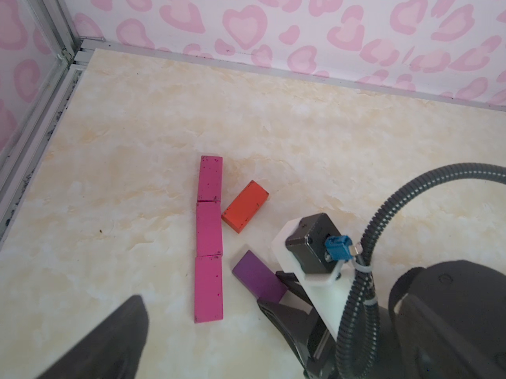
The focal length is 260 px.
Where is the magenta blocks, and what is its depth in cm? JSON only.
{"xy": [208, 227], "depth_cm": 30.9}
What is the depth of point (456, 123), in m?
0.51
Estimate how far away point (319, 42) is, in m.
0.47
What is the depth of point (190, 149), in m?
0.37
